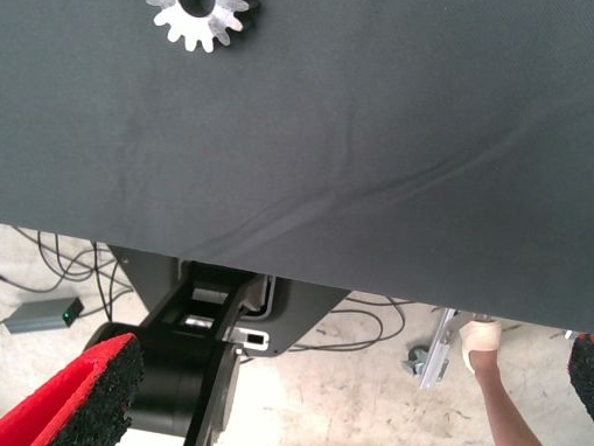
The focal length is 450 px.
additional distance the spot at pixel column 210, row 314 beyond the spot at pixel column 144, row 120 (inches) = 23.7
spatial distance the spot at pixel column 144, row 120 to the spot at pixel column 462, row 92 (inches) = 6.3
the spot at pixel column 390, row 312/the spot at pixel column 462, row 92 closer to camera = spot at pixel column 462, row 92
